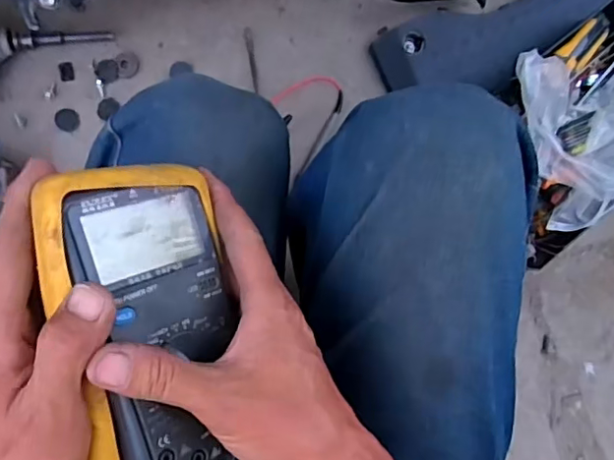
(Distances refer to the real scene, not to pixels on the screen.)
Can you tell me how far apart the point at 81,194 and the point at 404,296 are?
0.178 meters

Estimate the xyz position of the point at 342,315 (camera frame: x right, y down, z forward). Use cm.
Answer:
(2.2, 5.2, 33.7)

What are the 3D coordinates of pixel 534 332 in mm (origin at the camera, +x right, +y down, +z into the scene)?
(322, 146, 786)

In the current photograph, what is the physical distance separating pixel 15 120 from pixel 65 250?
1.847ft

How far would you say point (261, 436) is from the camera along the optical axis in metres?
0.256

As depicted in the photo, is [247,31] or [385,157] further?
[247,31]

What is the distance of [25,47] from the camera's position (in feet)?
2.387

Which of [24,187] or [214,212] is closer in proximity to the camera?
[24,187]

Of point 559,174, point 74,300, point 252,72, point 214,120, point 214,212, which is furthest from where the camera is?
point 252,72

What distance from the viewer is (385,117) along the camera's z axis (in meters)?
0.324

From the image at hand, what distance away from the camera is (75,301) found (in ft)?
0.812

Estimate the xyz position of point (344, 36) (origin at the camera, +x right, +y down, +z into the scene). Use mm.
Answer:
(51, -260, 786)

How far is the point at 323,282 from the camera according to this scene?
348 mm

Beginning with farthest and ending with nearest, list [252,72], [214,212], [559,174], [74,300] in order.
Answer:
[252,72], [559,174], [214,212], [74,300]

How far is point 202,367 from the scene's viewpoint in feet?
0.858

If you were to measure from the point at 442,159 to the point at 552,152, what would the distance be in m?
0.429

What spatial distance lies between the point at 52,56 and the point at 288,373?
0.637 meters

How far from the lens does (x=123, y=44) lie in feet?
2.487

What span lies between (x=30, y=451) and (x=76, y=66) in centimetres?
61.8

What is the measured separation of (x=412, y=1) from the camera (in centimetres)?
74.3

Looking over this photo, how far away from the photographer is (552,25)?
791 millimetres

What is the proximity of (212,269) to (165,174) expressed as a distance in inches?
2.19

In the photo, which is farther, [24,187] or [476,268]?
[476,268]
